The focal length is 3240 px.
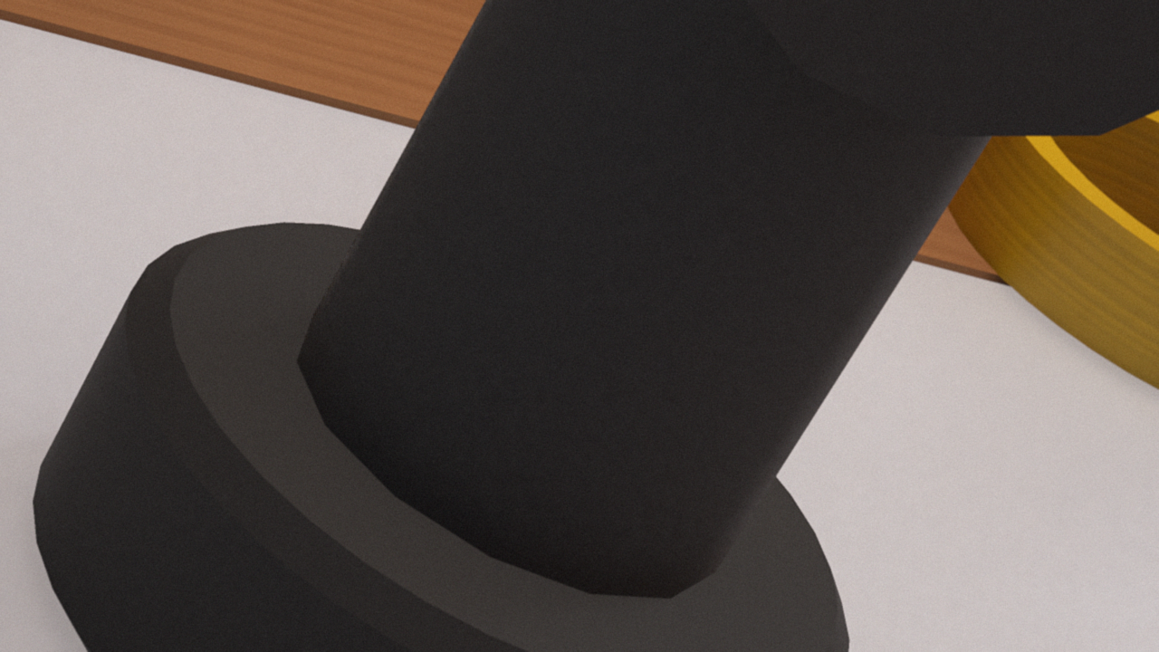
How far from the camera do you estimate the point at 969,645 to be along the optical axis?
498 millimetres

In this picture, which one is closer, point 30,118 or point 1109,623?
point 30,118

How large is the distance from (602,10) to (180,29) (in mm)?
204

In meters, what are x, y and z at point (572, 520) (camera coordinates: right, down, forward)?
(-0.001, 0.022, 0.369)

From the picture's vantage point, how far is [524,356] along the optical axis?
0.362 m

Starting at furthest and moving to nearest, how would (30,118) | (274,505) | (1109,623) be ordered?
(1109,623) → (30,118) → (274,505)

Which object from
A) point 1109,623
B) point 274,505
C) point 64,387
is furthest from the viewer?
point 1109,623

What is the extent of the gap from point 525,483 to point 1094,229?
0.927 ft

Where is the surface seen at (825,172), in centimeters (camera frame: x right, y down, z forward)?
(2.7, -1.7, 35.1)

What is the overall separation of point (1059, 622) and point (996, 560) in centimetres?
1.5

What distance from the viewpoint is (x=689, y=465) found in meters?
0.369

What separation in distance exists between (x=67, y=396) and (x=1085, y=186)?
266mm

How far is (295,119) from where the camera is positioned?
1.767 ft

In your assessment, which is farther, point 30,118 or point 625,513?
point 30,118

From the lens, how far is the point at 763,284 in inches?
14.06

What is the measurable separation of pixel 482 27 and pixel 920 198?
5.3cm

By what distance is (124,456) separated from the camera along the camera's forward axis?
37.1 centimetres

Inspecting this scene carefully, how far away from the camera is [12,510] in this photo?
39.7 cm

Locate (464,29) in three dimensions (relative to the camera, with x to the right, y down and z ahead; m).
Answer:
(-0.022, -0.056, 0.608)

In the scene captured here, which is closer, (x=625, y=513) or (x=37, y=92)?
(x=625, y=513)

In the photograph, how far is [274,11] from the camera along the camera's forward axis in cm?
56.9

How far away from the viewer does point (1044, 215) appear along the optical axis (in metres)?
0.633
